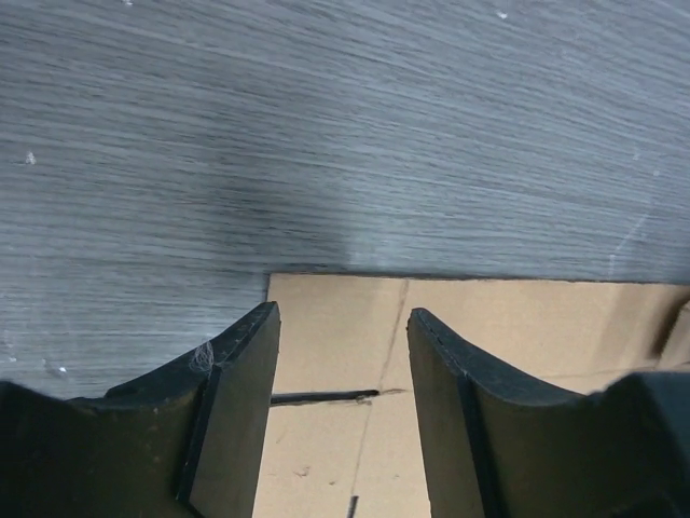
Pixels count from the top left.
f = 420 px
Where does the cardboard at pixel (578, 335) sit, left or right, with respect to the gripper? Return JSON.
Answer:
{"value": "right"}
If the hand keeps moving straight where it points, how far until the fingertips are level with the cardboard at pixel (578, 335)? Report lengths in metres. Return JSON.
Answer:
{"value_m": 0.039}
